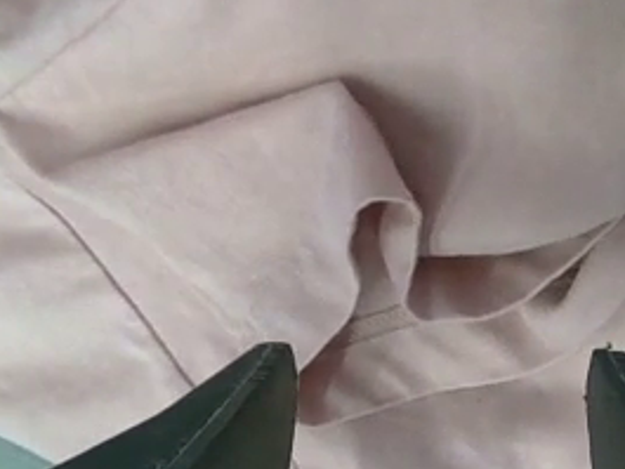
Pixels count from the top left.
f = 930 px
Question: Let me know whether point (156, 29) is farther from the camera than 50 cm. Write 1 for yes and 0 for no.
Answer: 0

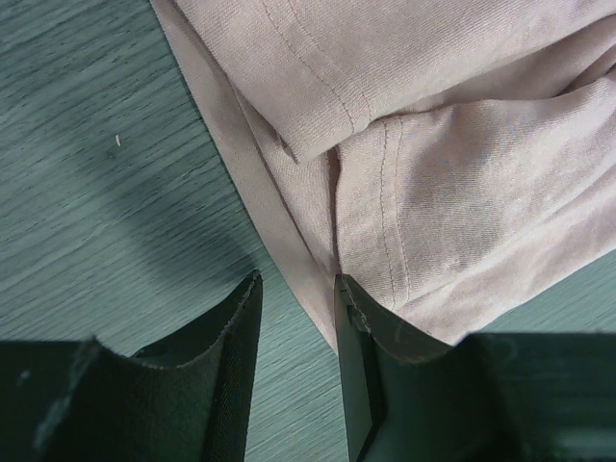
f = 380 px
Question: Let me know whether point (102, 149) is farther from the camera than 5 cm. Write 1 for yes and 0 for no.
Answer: 1

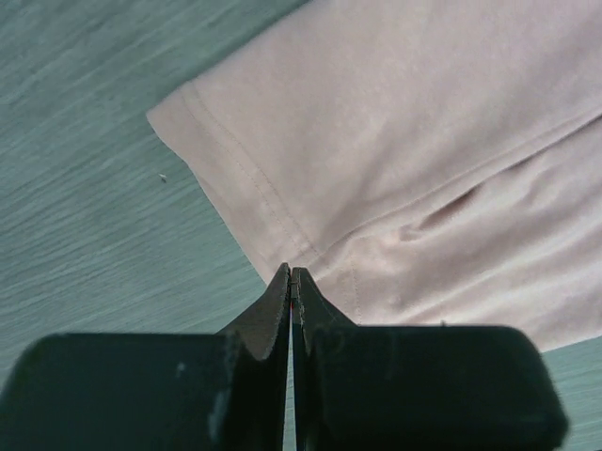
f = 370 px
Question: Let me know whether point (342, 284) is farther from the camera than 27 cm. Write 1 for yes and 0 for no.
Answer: 0

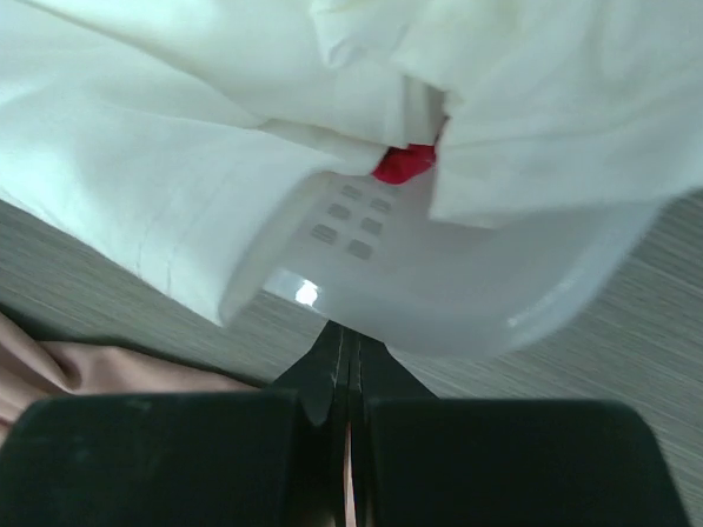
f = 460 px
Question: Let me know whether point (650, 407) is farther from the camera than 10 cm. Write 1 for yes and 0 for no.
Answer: 1

